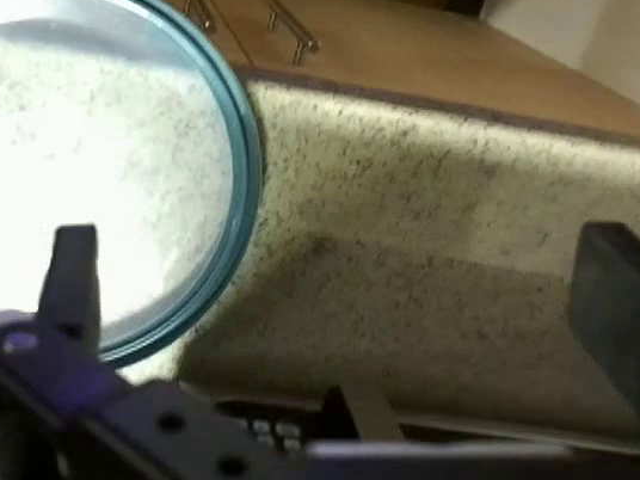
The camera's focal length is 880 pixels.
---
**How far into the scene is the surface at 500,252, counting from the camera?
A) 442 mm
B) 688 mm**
B

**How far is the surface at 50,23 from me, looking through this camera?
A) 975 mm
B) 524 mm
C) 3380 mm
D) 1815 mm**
B

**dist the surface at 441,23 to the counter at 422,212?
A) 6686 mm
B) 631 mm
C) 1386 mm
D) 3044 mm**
B

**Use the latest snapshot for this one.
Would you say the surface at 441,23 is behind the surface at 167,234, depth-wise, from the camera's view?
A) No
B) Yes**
B

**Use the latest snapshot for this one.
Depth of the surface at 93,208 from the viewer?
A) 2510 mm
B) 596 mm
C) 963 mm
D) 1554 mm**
B

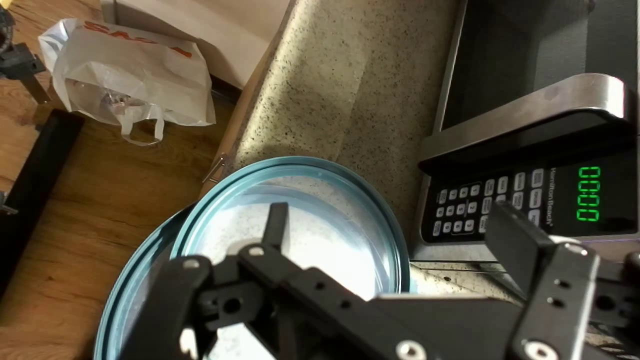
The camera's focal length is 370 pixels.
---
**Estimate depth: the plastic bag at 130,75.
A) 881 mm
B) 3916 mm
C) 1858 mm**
A

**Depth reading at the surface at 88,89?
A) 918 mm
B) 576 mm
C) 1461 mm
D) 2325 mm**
A

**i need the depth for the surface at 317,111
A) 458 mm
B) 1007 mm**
A

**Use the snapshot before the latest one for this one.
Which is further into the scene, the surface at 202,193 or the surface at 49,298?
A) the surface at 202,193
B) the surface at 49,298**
A

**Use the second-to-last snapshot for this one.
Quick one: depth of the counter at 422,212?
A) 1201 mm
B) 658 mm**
B

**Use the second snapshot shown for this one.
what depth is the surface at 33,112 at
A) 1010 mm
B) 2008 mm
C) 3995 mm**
A

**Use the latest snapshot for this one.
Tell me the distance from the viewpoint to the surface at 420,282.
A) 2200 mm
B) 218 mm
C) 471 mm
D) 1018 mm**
C

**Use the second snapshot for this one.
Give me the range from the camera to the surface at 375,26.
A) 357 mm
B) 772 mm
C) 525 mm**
C

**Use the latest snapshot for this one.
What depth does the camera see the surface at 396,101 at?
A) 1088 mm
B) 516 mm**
B

